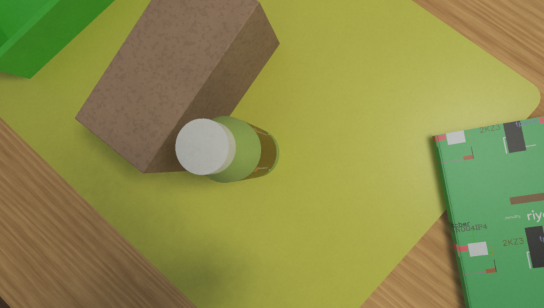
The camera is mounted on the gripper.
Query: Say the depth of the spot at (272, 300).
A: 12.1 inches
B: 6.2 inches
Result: A
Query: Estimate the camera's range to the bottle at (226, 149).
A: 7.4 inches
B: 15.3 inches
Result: A
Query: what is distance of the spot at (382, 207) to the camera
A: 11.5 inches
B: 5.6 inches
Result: A
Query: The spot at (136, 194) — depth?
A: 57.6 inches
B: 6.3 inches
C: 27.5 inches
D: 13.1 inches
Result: D
